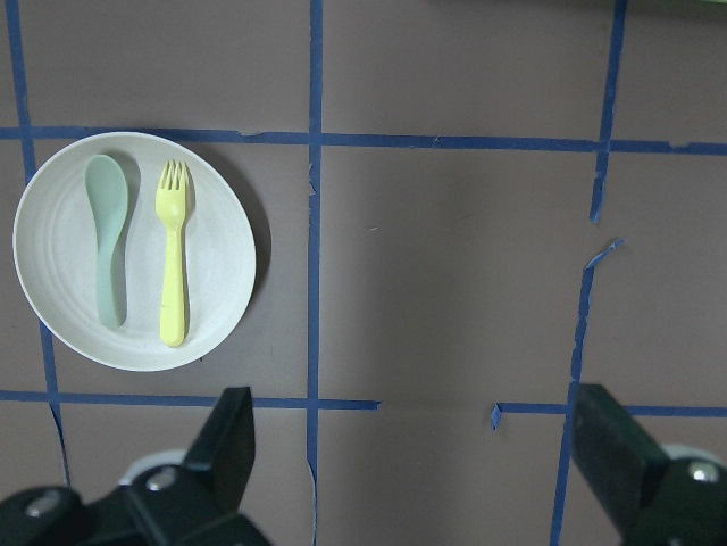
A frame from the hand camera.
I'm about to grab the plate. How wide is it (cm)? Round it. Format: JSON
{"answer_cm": 19}

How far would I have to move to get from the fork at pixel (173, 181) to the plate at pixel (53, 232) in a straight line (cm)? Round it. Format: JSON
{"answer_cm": 11}

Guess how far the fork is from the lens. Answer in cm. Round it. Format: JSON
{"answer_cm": 43}

